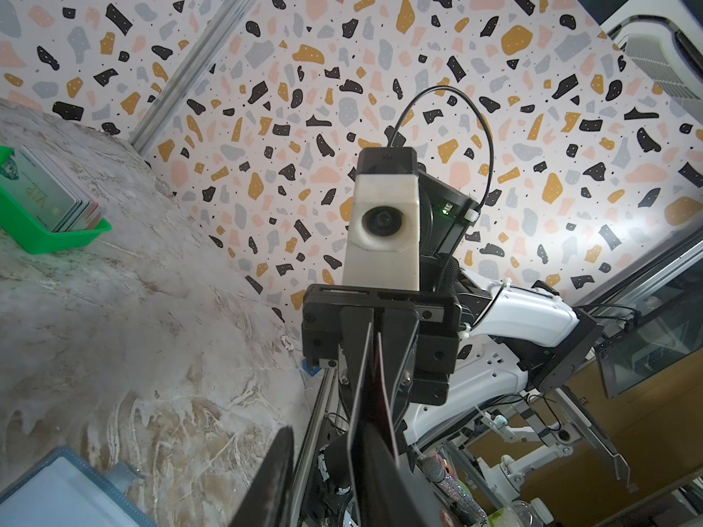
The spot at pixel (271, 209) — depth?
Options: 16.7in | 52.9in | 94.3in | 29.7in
29.7in
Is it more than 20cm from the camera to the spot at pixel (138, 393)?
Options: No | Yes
Yes
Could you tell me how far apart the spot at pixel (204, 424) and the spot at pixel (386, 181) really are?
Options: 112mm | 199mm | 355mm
355mm
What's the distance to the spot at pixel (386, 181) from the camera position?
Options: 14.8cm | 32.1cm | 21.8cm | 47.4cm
14.8cm
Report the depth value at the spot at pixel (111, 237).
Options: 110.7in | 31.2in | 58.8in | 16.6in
16.6in
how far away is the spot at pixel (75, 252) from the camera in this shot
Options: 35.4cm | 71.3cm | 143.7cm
35.4cm
